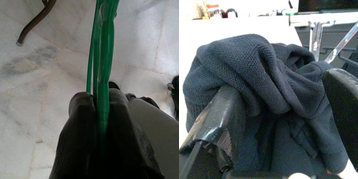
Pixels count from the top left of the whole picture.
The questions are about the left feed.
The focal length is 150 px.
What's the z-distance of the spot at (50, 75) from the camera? 24.8 inches from the camera.
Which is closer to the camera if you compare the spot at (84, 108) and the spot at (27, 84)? I'd say the spot at (84, 108).
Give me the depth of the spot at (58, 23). It's 23.9 inches away.
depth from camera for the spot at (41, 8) I'd estimate 23.9 inches.
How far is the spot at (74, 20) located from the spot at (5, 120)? They're about 20.9 inches apart.
